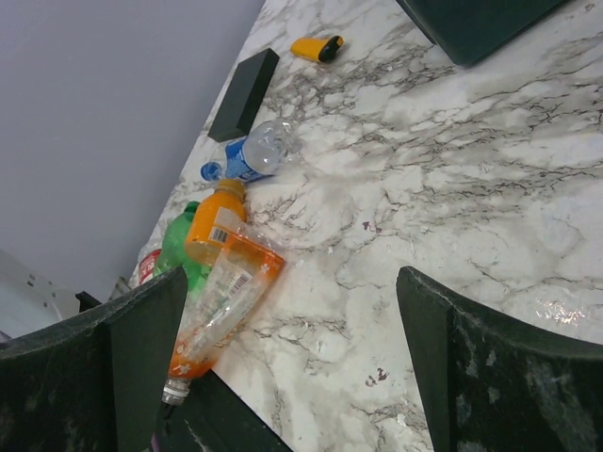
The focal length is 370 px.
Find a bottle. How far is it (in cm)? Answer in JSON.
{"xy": [256, 155], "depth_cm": 46.0}
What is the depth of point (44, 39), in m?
0.62
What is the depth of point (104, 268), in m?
0.72
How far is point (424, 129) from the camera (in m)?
0.35
